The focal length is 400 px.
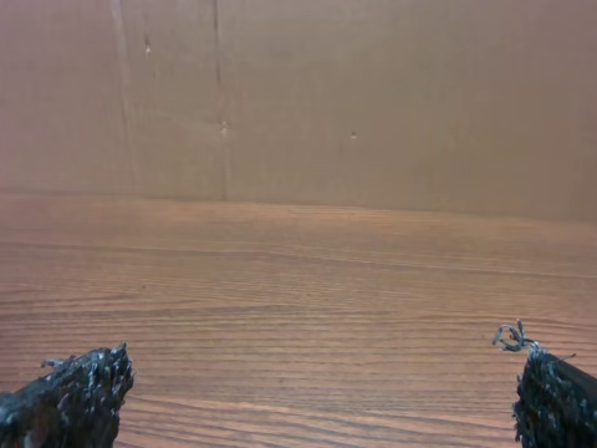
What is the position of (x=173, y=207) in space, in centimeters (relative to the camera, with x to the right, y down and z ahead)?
(-18.7, -2.5, 62.3)

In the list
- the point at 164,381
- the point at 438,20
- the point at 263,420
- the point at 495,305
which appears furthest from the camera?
the point at 438,20

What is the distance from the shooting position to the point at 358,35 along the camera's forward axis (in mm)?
528

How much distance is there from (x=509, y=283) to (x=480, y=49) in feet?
1.014

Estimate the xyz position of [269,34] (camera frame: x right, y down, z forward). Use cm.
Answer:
(-3.8, -25.4, 54.1)

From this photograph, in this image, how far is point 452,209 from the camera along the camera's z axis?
617 mm

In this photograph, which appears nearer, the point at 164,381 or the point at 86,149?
the point at 164,381

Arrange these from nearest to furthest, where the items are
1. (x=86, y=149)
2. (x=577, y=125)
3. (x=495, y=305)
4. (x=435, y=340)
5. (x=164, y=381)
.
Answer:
(x=164, y=381) → (x=435, y=340) → (x=495, y=305) → (x=577, y=125) → (x=86, y=149)

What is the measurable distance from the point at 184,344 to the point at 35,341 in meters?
0.128

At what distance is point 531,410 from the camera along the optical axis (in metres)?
0.088

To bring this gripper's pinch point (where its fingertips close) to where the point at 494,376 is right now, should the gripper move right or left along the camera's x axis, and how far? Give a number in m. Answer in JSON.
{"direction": "right", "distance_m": 0.155}

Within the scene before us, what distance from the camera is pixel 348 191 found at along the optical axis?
0.622 metres

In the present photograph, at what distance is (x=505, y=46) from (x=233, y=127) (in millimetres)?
391

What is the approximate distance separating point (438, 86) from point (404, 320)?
1.103 ft

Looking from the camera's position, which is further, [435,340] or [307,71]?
[307,71]

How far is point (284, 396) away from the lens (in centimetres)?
30.7

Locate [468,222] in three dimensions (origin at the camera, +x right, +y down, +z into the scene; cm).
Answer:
(25.4, -0.3, 58.4)

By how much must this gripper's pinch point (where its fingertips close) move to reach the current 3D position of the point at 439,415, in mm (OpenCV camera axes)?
(97, 105, 193)

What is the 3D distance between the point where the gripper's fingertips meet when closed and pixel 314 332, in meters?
0.283

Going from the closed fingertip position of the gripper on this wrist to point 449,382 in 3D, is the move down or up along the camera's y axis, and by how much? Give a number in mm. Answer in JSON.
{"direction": "down", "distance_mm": 93}

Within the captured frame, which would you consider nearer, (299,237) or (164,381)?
(164,381)

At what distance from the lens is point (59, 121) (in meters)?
0.625

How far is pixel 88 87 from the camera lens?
23.56 inches

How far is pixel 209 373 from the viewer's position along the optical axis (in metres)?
0.328

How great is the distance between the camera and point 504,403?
296 mm

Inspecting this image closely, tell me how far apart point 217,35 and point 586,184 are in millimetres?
578

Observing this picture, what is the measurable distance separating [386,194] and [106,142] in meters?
0.434
